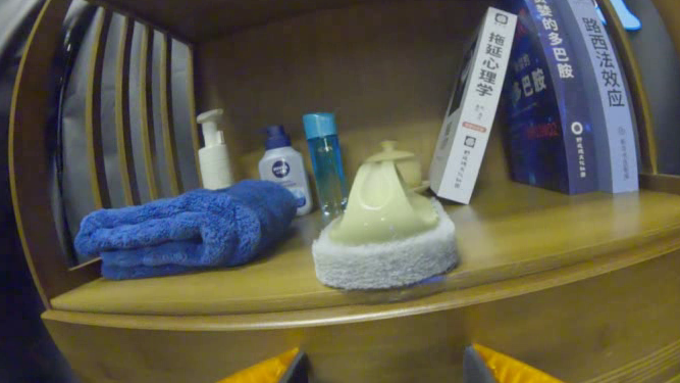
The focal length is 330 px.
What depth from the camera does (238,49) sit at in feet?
1.649

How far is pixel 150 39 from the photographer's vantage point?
37.0cm

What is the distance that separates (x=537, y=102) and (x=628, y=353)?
0.283 metres

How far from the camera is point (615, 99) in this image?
0.213m

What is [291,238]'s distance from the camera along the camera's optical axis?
0.961ft

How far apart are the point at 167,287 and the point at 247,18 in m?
0.472

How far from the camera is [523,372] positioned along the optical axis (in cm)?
9.4

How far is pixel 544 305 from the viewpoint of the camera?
12.0 centimetres

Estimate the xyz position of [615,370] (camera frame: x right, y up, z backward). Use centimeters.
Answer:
(15.4, -11.4, -11.3)

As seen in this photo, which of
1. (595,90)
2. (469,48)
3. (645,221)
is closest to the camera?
(645,221)

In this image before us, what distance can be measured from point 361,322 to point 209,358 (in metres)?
0.087

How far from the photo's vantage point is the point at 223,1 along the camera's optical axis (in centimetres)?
38.3

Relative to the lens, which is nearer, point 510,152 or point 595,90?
point 595,90

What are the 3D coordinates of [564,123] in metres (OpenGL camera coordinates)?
(0.201, 0.079, -0.252)

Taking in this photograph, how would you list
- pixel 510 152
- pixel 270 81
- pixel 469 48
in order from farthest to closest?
pixel 270 81
pixel 510 152
pixel 469 48

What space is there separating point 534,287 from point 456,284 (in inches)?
1.43

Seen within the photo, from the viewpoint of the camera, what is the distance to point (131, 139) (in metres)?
0.337

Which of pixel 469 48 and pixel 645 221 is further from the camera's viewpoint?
pixel 469 48

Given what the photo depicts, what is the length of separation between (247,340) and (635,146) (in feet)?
1.137

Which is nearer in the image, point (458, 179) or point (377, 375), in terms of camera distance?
point (377, 375)

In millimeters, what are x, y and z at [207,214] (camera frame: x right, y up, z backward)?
(-91, -16, -215)

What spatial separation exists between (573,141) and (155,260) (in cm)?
37.0

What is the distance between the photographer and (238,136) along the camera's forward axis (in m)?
0.518
